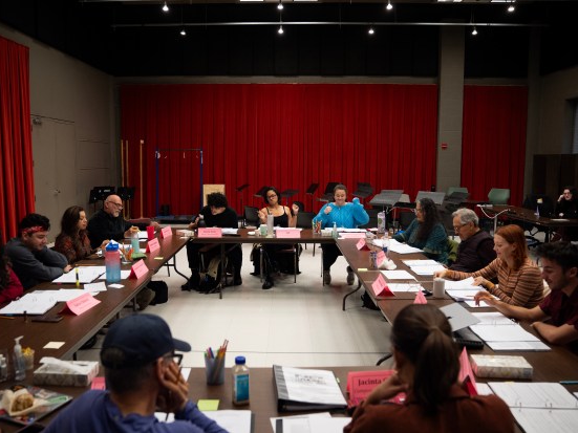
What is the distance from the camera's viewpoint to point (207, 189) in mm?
10906

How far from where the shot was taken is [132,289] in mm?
3335

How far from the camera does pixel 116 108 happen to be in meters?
11.7

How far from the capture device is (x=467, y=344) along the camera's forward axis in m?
2.33

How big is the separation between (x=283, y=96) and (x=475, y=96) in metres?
4.32

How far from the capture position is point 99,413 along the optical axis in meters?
1.18

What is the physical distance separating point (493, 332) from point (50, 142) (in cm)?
818

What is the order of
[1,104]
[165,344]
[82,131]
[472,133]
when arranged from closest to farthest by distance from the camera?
[165,344]
[1,104]
[82,131]
[472,133]

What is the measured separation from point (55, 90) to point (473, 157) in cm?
884

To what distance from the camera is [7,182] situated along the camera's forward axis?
715cm

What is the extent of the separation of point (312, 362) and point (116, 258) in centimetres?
162

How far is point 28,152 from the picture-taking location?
7.72 meters

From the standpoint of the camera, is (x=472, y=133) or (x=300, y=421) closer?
(x=300, y=421)

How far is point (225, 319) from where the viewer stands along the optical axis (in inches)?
192

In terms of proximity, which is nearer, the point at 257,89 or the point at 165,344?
the point at 165,344

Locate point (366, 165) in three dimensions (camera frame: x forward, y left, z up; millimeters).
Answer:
(11839, -1777, 1177)

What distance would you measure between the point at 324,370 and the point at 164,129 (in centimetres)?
1035

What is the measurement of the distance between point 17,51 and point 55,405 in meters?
7.21

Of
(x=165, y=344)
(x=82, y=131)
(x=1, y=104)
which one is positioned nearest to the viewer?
(x=165, y=344)

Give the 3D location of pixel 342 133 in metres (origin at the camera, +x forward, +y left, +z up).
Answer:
(11.78, -1.22, 1.89)

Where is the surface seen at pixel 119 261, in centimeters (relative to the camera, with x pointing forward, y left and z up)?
(355, 117, -31)

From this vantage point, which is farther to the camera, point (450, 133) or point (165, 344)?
point (450, 133)

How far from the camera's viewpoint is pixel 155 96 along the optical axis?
37.9 ft
